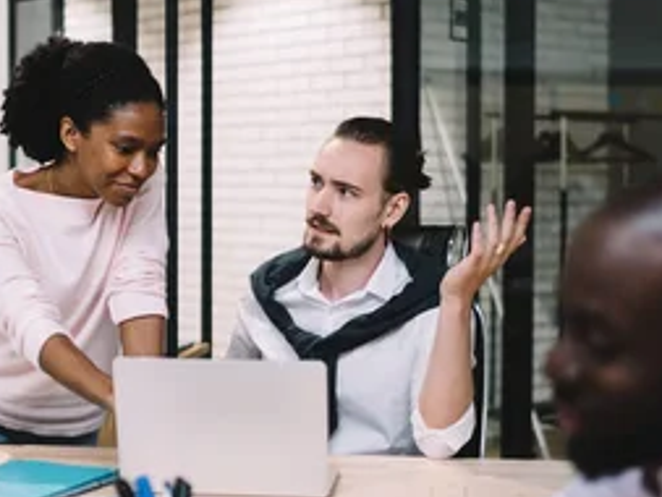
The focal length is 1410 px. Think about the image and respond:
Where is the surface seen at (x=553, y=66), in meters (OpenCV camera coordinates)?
(0.65, -0.54, 4.26)

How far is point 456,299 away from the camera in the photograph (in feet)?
6.92

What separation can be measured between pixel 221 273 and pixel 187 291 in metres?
0.20

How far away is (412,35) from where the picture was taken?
4191mm

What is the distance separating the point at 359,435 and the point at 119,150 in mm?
623

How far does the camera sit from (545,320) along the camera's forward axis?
4294 millimetres

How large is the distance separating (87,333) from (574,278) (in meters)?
1.59

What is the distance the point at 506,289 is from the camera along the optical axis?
14.0 ft

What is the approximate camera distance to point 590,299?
38.7 inches

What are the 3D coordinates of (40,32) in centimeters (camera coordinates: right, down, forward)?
(-134, -100, 643)

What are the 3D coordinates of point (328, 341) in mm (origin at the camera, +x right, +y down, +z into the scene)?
(-5, 154, 2337)

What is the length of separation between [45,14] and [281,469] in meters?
5.06

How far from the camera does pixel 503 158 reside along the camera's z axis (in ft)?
14.0

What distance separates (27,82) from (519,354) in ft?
7.03

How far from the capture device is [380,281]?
2.39 meters

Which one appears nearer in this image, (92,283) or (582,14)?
(92,283)

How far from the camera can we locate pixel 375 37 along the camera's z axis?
5.30m

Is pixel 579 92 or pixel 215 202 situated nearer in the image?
pixel 579 92

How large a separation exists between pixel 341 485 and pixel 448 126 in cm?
251

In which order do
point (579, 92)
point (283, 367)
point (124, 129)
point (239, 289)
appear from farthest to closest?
point (239, 289) > point (579, 92) > point (124, 129) > point (283, 367)

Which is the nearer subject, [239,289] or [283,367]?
[283,367]

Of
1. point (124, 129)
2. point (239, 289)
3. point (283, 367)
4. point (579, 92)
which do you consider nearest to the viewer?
point (283, 367)

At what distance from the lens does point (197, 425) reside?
172 cm
